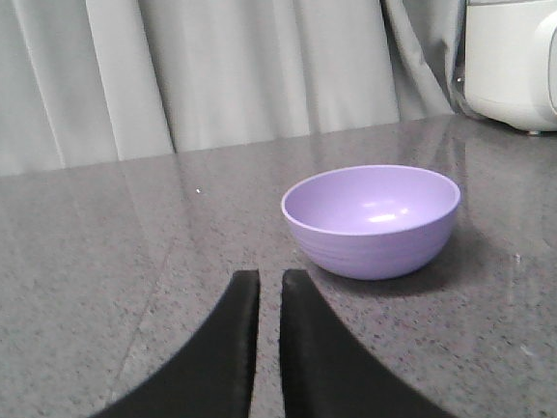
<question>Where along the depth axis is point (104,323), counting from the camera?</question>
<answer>I'd estimate 36.6 cm.</answer>
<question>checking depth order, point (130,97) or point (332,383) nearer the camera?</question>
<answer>I'd say point (332,383).</answer>
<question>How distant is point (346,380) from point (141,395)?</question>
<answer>Straight line: 2.9 cm.</answer>
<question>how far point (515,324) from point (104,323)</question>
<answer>28.4 cm or so.</answer>
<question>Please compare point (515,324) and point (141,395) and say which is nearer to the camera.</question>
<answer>It's point (141,395).</answer>
